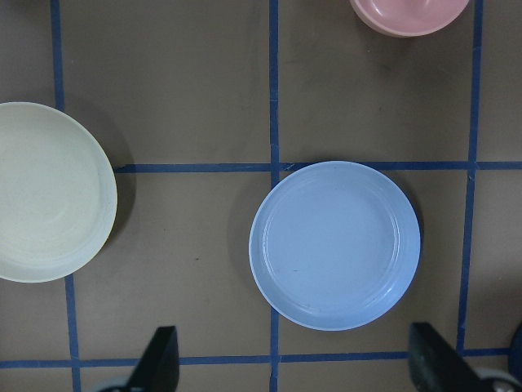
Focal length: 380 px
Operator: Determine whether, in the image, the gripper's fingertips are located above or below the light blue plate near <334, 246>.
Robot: Below
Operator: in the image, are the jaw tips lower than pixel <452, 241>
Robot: Yes
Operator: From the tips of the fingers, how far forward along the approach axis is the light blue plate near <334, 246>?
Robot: 299 mm
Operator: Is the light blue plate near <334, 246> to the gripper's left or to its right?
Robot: Right
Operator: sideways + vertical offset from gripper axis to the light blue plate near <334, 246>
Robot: 75 mm right and 31 mm down
